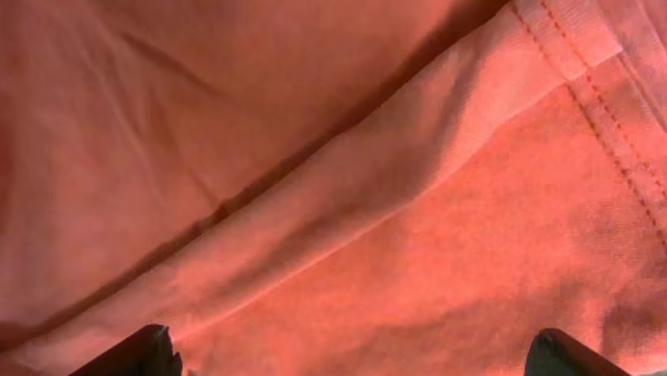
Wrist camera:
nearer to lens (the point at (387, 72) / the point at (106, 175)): The point at (387, 72)
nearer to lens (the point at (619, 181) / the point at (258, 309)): The point at (619, 181)
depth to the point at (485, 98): 14.6 cm
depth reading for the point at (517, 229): 15.5 cm
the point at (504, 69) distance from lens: 14.1 cm
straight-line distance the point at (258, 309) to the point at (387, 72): 10.8 cm
